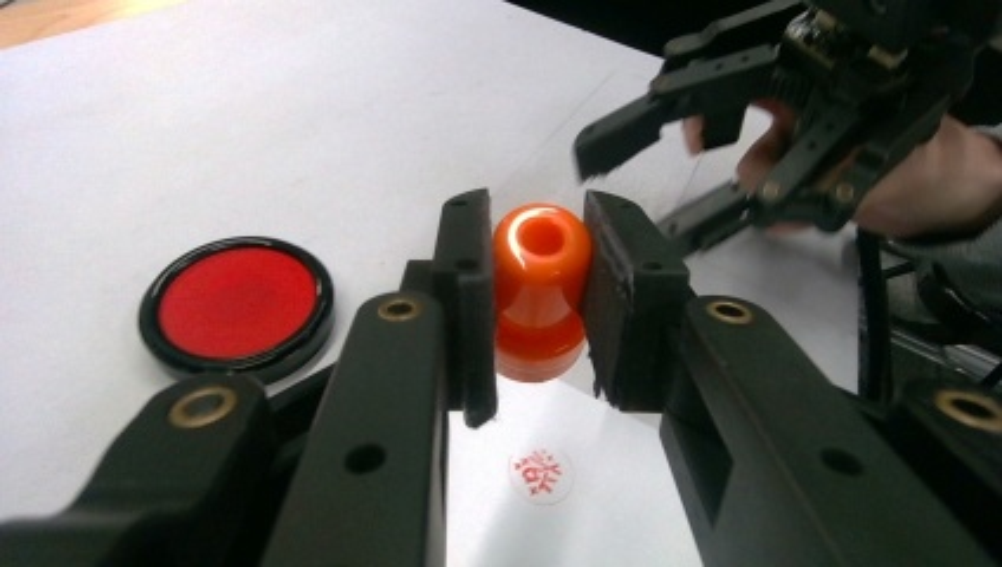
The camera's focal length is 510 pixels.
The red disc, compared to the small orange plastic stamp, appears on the left side in the image.
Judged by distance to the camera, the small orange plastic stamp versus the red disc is closer.
